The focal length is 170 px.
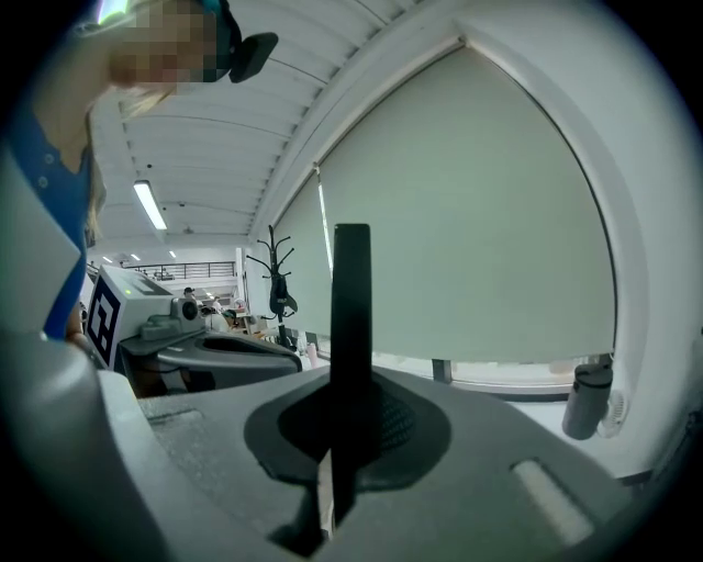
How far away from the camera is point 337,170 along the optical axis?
1454 millimetres

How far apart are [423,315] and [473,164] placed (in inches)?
35.37

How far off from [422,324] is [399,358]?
1.871 ft

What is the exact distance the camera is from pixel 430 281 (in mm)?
897

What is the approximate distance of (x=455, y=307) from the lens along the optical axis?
79.6 cm

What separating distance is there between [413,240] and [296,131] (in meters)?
1.882

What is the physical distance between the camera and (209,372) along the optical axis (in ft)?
0.262

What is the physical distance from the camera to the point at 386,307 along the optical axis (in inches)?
44.79

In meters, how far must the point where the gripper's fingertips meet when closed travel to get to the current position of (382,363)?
1.587

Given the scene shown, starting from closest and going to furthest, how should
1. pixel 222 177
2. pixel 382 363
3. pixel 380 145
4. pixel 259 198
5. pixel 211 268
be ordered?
pixel 380 145, pixel 382 363, pixel 222 177, pixel 259 198, pixel 211 268

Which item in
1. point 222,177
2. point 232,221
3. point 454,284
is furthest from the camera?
point 232,221

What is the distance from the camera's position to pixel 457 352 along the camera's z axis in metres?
0.780

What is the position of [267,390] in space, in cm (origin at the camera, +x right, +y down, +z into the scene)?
(-4.0, 5.2, 6.5)

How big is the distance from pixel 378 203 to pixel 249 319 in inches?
164.00

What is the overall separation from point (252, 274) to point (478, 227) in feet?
14.514

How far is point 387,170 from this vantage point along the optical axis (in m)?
1.049

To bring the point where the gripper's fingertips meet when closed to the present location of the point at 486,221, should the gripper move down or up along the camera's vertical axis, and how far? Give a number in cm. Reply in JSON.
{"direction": "up", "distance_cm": 34.8}

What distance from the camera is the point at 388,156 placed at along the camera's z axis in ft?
3.367

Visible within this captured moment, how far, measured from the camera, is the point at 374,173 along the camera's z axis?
1.139m

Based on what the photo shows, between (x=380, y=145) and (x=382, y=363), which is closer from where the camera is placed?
(x=380, y=145)

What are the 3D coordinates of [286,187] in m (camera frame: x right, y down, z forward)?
(-0.940, -1.337, 2.064)

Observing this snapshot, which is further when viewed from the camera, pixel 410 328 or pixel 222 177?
pixel 222 177

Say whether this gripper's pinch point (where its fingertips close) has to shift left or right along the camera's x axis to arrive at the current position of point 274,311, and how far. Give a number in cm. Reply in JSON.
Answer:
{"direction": "left", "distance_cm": 59.4}

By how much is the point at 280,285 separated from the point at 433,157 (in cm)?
136.3

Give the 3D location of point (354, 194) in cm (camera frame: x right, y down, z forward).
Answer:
(1.3, -73.7, 130.9)

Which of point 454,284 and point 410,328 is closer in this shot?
point 454,284

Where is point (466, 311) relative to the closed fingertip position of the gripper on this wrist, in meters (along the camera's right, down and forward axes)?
(0.595, 0.101, 0.646)
